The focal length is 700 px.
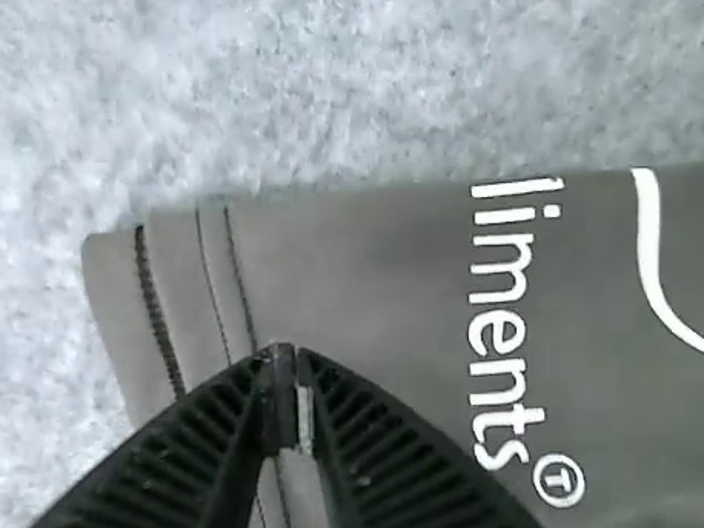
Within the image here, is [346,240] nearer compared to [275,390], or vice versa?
[275,390]

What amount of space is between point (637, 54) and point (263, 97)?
3.14 inches

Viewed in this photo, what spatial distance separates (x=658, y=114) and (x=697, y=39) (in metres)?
0.02

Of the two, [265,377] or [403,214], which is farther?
[403,214]

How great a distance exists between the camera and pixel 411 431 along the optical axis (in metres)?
0.10

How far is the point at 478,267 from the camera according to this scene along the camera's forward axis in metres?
0.15

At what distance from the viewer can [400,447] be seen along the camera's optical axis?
0.10 meters

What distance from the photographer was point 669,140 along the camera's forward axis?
6.22 inches

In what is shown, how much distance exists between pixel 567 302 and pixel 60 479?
0.14 m

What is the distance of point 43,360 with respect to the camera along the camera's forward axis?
0.559ft

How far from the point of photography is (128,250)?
0.16 metres

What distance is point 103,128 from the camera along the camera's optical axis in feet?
0.49

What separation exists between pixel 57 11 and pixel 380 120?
0.07 m

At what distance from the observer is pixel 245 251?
0.15 meters

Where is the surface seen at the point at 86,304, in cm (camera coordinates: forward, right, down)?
(16.5, -6.3, 1.0)

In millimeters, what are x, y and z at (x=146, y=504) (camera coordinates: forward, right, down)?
(88, -26, 30)

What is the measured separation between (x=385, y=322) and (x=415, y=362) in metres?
0.01

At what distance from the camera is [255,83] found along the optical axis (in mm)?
148

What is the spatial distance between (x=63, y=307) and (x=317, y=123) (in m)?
0.07

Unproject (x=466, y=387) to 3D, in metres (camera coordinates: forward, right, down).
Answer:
(0.160, 0.026, 0.028)

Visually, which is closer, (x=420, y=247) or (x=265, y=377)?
(x=265, y=377)
